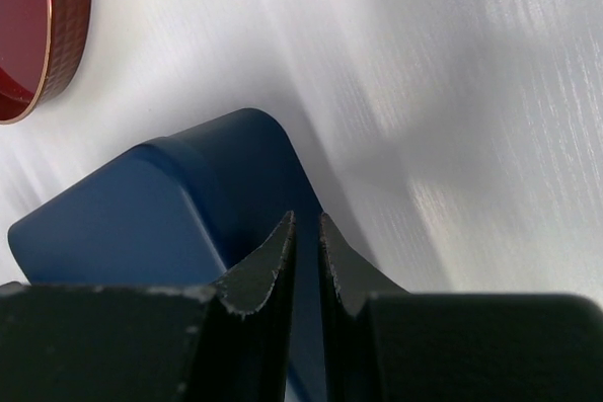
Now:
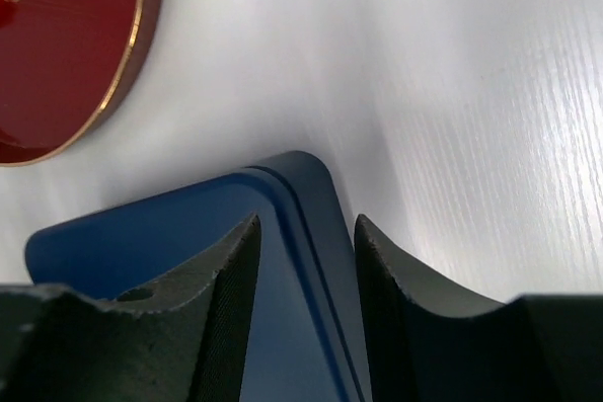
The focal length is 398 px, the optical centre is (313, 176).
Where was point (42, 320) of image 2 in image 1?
on the gripper
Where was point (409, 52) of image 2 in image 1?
out of view
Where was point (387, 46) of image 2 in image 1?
out of view
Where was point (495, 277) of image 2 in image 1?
[551, 234]
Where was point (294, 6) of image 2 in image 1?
out of view
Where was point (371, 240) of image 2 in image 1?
on the gripper
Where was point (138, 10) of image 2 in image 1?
out of view
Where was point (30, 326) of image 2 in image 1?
on the gripper
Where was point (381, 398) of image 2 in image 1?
on the gripper
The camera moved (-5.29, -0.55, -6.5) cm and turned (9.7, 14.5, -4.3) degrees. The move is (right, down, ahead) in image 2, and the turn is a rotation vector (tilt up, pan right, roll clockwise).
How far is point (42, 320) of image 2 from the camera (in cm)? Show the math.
In image 1: it moves with the camera, so can't triangulate
Depth by eye ≈ 3.4 cm
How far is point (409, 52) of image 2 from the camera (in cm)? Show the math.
In image 1: out of view, so can't triangulate
Depth by eye ≈ 20.1 cm
